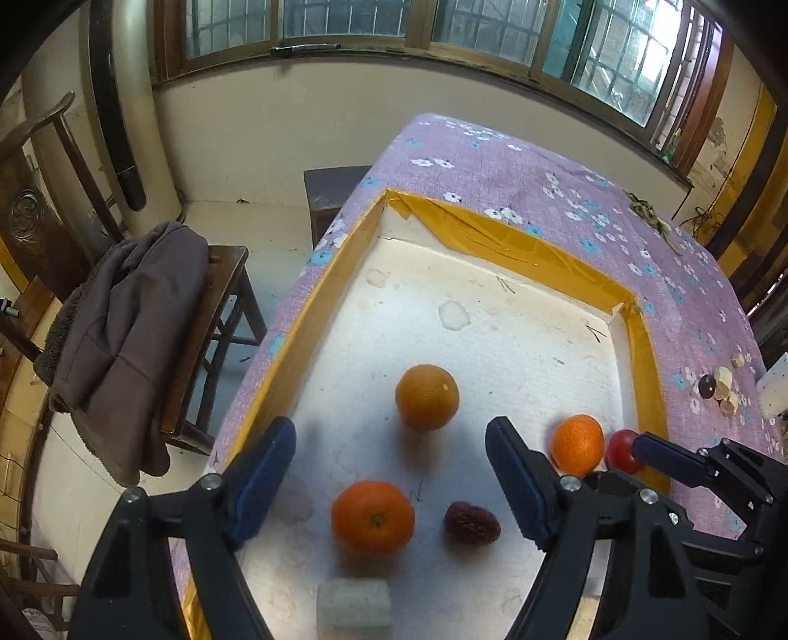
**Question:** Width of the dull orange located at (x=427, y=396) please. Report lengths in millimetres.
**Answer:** 29 millimetres

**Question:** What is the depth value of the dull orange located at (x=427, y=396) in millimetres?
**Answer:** 130 millimetres

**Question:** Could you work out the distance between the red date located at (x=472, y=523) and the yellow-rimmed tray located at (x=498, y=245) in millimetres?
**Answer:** 186 millimetres

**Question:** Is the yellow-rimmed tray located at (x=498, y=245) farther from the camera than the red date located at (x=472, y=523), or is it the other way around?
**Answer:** the yellow-rimmed tray

